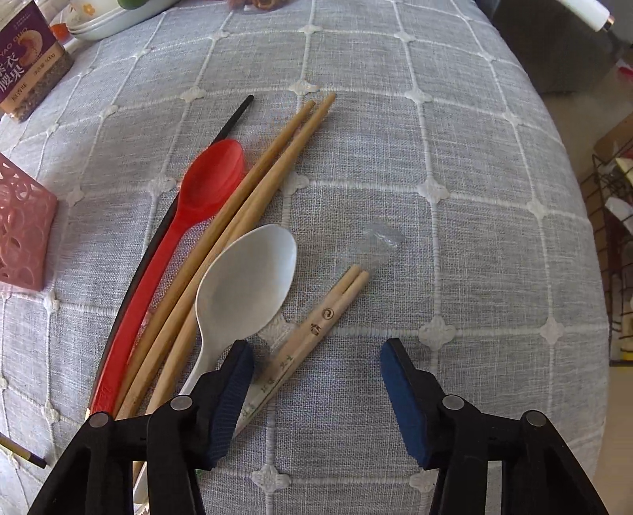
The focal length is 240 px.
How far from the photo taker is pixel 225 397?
0.264 feet

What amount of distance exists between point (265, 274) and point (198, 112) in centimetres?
11.5

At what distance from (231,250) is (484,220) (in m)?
0.125

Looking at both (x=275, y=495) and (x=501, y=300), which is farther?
(x=501, y=300)

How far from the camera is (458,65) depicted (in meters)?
0.162

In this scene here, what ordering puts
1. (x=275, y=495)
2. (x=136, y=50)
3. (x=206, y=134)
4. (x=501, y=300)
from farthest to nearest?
(x=136, y=50), (x=206, y=134), (x=501, y=300), (x=275, y=495)

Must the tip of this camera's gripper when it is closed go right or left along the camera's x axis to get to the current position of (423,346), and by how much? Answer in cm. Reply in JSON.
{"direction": "right", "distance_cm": 4.6}

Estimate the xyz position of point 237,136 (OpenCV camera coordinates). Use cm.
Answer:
(-4.4, -7.2, 14.6)

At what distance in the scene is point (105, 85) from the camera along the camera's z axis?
6.28 inches

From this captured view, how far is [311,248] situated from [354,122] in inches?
3.07

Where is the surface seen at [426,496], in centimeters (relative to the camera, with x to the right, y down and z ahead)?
(5.2, 11.1, 10.1)

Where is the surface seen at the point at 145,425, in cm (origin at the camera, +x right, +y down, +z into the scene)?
(-5.0, 4.6, 6.4)

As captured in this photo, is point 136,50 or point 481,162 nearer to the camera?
point 481,162

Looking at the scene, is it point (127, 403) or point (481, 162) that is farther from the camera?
point (481, 162)

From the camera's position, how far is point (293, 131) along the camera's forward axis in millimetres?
144

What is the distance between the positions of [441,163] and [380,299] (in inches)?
3.26

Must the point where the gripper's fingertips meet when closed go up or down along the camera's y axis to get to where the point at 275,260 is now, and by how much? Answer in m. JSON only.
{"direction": "up", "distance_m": 0.039}

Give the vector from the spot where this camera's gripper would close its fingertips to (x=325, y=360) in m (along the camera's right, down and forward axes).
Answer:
(0.002, 0.003, -0.010)

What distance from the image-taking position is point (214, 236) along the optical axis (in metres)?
0.126

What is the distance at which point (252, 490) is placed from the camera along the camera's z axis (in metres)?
0.104

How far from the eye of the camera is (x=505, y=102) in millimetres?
155

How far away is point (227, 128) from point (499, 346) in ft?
0.599

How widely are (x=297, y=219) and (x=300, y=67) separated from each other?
11.1 centimetres

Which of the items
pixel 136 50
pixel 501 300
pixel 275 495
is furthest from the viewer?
pixel 136 50

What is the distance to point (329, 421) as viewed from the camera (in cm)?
11.3

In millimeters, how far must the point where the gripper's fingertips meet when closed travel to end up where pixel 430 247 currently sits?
69

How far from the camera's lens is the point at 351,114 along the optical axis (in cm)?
15.0
